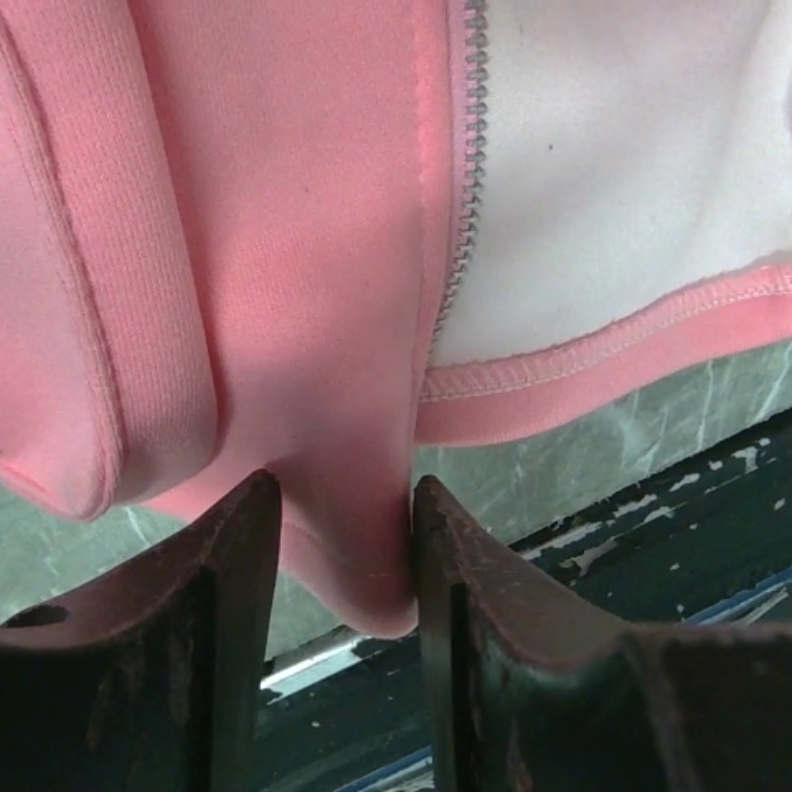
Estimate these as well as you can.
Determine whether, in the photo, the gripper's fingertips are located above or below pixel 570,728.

above

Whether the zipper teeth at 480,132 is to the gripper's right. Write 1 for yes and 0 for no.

1

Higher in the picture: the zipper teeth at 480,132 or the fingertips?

the zipper teeth at 480,132

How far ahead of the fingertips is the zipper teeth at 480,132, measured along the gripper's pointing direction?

about 0.033 metres

